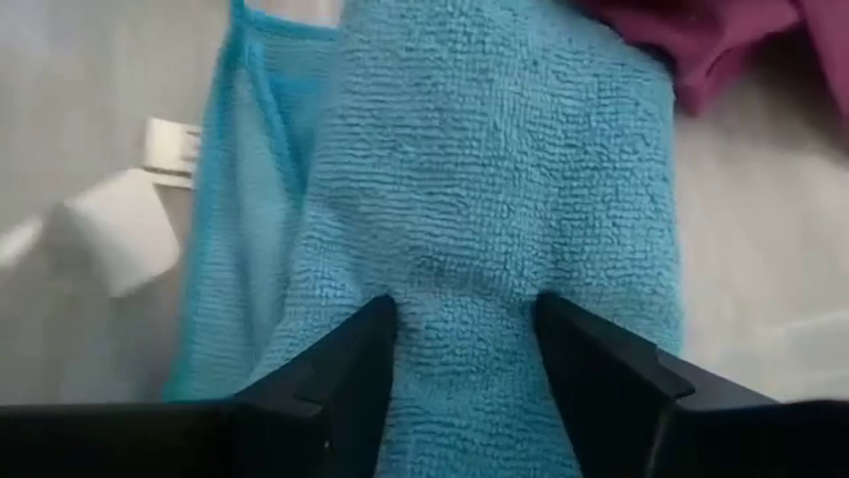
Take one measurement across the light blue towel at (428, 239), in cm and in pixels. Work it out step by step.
Physical size ≈ 13.1 cm
Edge pixels: (195, 239), (675, 239)
Size in pixels = 675 - 195 = 480 px
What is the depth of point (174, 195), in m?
0.137
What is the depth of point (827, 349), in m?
0.111
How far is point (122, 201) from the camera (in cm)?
13.8
